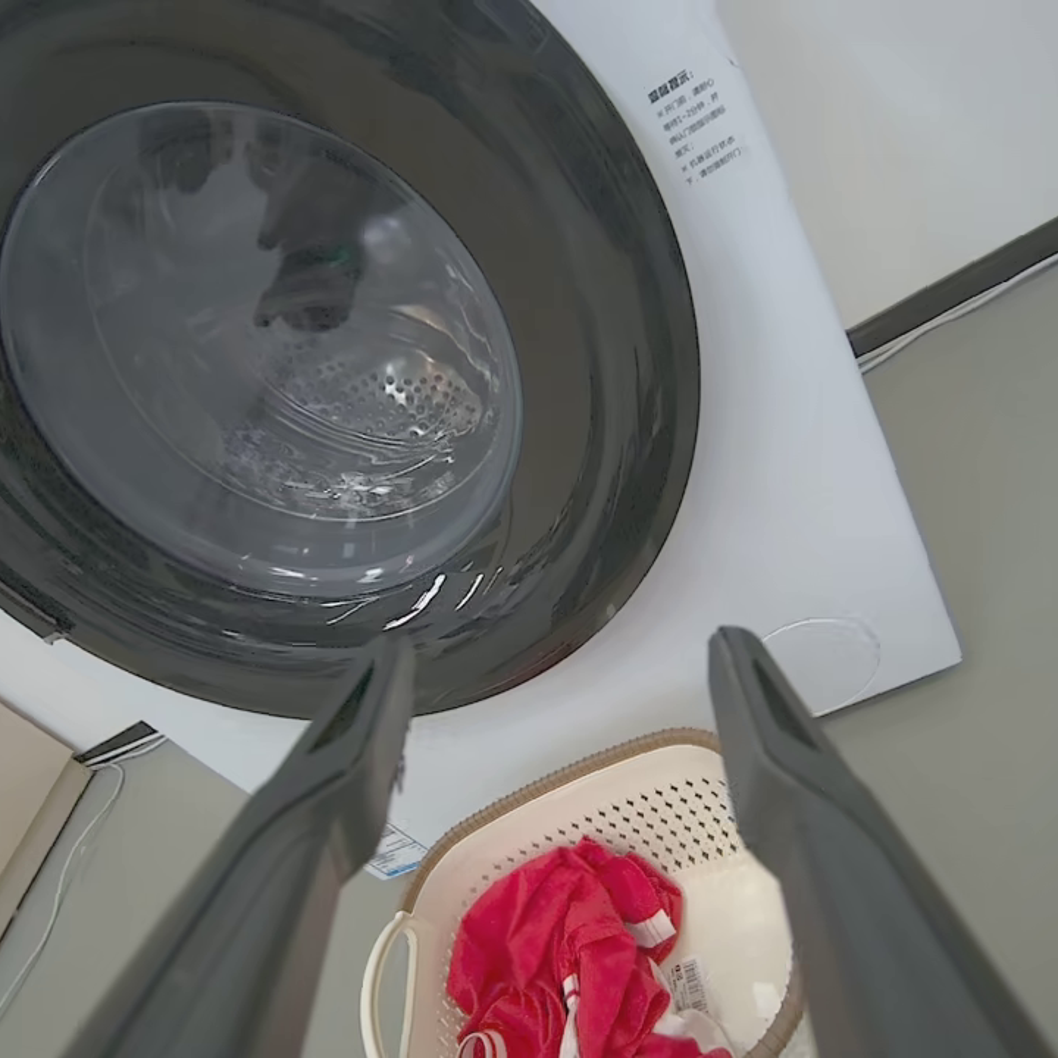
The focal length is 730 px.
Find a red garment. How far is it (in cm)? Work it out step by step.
Location: (547, 952)
Edge pixels: (454, 947), (672, 947)
Span in the image = 672 - 454 = 218 px
Actual span ≈ 15.5 cm
Distance from the camera = focal length · actual span / span in the image = 730 · 15.5 / 218 = 51.9 cm
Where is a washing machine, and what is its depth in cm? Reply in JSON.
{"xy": [247, 332], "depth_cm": 43.2}
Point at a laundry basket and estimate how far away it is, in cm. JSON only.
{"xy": [639, 798], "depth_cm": 52.3}
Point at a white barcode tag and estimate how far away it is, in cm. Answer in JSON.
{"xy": [685, 974], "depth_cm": 50.1}
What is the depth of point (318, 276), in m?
0.409
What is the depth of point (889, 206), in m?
0.760
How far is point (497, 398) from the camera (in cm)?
42.1
